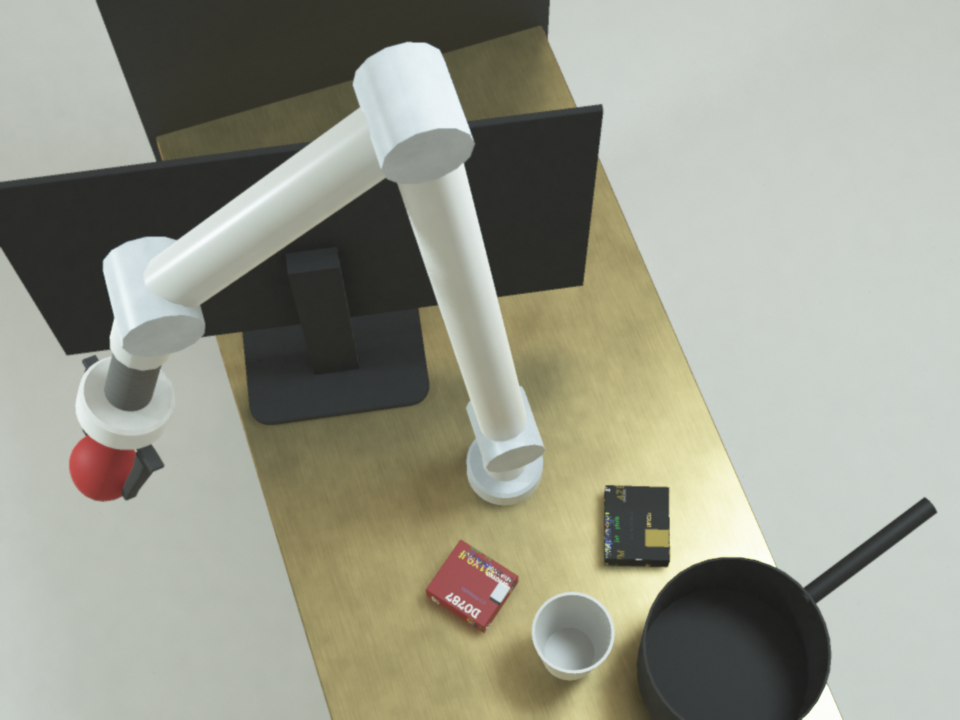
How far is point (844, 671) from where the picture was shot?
2.590m

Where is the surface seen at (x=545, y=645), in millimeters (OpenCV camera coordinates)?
(74, 324, 1777)

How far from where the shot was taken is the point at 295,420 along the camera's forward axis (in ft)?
6.193

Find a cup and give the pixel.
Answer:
(572, 634)

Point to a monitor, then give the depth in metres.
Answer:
(319, 269), 1.663 metres

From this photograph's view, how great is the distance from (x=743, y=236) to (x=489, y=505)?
4.076 ft

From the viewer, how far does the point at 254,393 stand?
189.9cm

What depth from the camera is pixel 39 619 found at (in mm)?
2636

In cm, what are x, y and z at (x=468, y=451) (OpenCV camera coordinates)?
(-1.4, 10.8, 184.3)

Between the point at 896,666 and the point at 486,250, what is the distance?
1.264 metres

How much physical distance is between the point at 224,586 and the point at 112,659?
0.218m

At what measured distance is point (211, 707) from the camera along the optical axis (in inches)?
101.33

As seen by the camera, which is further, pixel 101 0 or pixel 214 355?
pixel 214 355

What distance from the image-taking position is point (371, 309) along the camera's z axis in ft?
5.994

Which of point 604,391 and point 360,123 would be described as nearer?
point 360,123

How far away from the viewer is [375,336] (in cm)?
192.8

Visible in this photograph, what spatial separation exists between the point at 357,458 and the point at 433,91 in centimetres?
85.0

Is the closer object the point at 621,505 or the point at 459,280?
the point at 459,280

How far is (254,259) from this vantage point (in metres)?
1.206
